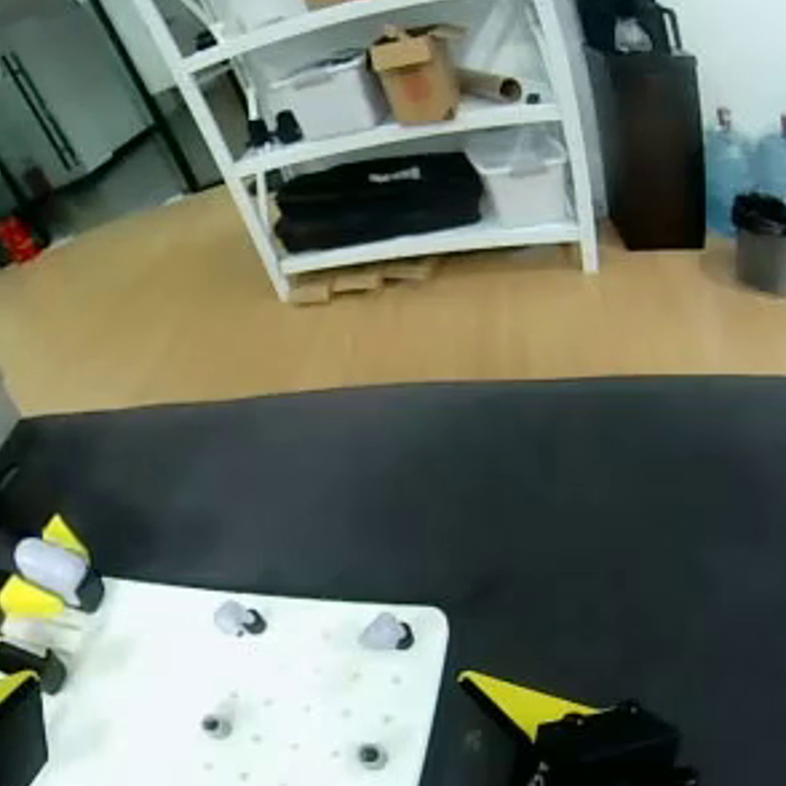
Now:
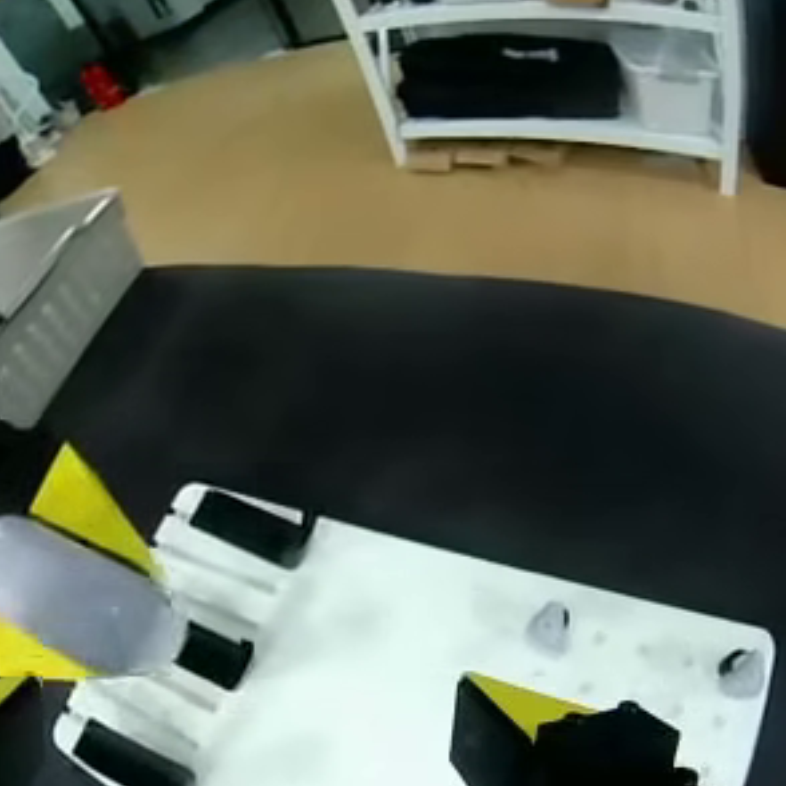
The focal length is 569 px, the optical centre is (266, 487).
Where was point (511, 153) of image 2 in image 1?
[385, 274]
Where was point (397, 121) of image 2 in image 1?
[277, 259]
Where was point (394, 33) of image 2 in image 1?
[271, 174]
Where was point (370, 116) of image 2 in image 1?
[252, 257]
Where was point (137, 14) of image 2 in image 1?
[49, 165]
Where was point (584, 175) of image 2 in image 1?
[453, 282]
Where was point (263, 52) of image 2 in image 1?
[164, 198]
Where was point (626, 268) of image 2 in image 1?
[494, 362]
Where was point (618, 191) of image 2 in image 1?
[485, 290]
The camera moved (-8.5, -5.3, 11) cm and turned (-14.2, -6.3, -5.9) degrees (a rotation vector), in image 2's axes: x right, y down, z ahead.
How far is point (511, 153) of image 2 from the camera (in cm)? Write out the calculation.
Same point in image 1: (385, 274)
Lens distortion: too large to triangulate
Depth by eye ≈ 147.9 cm
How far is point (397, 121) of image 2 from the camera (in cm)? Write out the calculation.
Same point in image 1: (277, 259)
Lens distortion: too large to triangulate
Depth by eye ≈ 159.8 cm
